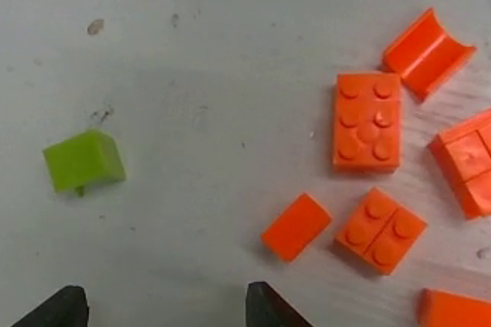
**Asked which side of the small orange lego @ 383,229 the small smooth orange brick @ 301,222 is on, which answer would be a lie, left or right?
1) left
2) right**
2)

**Which side of the small smooth orange brick @ 301,222 is the small orange lego @ 383,229 not on, right or left?
1) right
2) left**
2)

**In which direction, right or left, would the lime green brick @ 82,161 travel across the frame if it were taken away from the middle?
1) left
2) right**
1)

**To find the lime green brick @ 82,161 in a copy of this photo rotated 180 degrees, should you look on the left or right?
1) right
2) left**
1)

